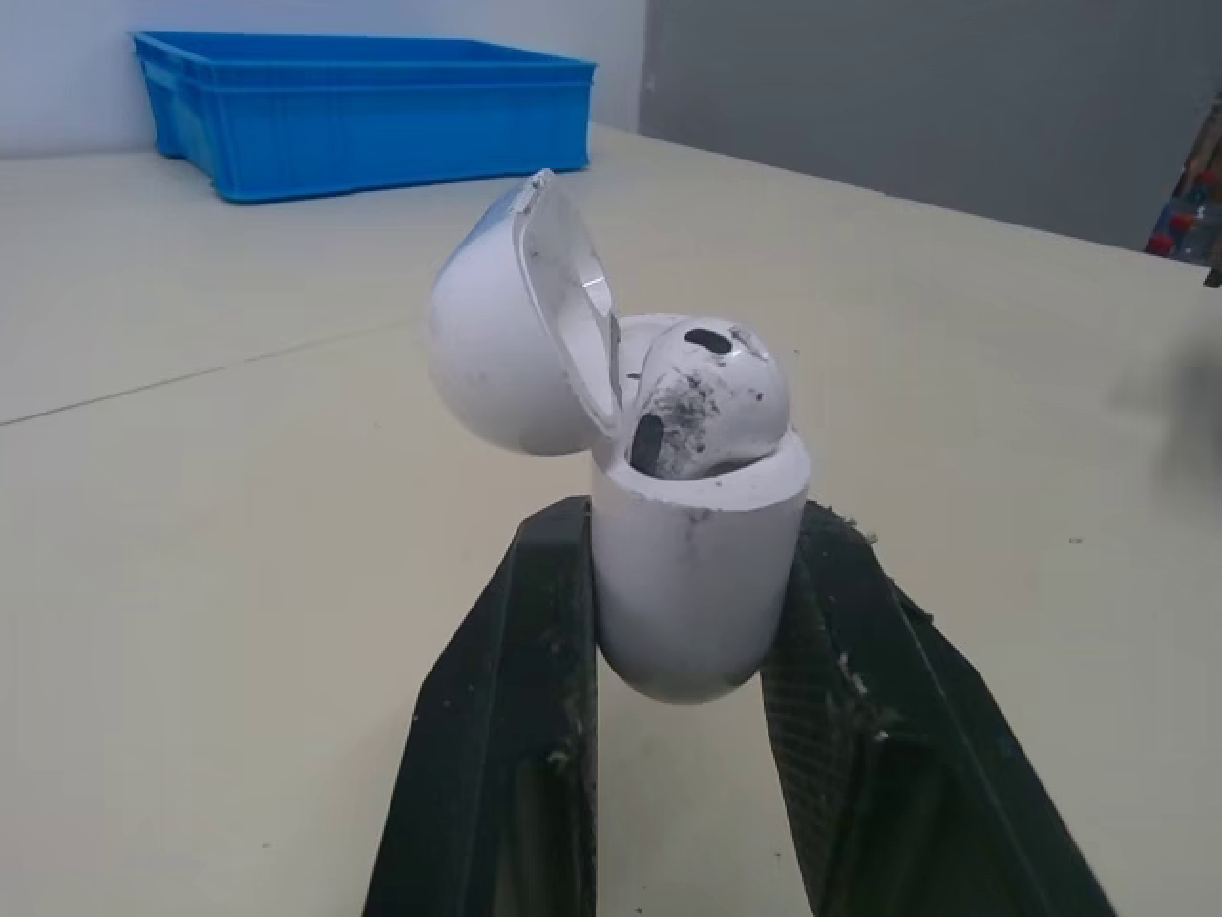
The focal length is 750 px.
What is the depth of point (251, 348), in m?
0.294
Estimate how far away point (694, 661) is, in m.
0.072
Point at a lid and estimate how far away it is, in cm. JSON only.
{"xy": [524, 329], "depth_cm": 6.3}
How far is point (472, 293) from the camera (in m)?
0.064
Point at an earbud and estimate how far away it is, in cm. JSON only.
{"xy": [711, 411], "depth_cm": 6.4}
